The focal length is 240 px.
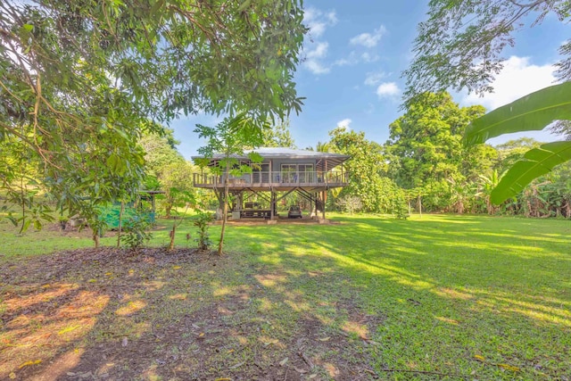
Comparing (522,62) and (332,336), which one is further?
(522,62)

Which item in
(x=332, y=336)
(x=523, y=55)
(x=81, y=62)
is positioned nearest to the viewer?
(x=332, y=336)

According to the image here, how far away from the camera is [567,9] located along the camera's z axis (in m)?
4.82

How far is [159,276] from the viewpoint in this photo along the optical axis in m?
4.39

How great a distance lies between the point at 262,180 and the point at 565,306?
15.1 m

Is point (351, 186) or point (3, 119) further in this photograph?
point (351, 186)

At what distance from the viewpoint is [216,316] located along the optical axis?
296 cm

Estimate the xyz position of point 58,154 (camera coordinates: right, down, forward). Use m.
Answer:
(-2.11, -0.33, 2.20)

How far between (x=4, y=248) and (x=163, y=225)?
6607mm

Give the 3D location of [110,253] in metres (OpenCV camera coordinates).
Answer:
(-4.25, 1.54, 5.75)

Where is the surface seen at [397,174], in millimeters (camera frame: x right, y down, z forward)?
(12731, -1826, 26938)

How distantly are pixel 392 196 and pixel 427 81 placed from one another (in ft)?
58.4

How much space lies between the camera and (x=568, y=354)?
2215 mm

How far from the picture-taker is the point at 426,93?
6.28m

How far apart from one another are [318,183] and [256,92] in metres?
12.7

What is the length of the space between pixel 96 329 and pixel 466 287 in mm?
5301

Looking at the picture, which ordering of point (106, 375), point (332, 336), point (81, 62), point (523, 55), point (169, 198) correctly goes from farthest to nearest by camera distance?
point (169, 198) > point (523, 55) > point (81, 62) > point (332, 336) > point (106, 375)

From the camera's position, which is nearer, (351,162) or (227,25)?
(227,25)

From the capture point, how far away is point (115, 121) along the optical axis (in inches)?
81.0

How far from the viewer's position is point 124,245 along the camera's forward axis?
646cm

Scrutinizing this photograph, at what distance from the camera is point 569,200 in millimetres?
16391

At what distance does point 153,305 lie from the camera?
10.6 feet

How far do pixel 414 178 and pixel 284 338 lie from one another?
26927 millimetres
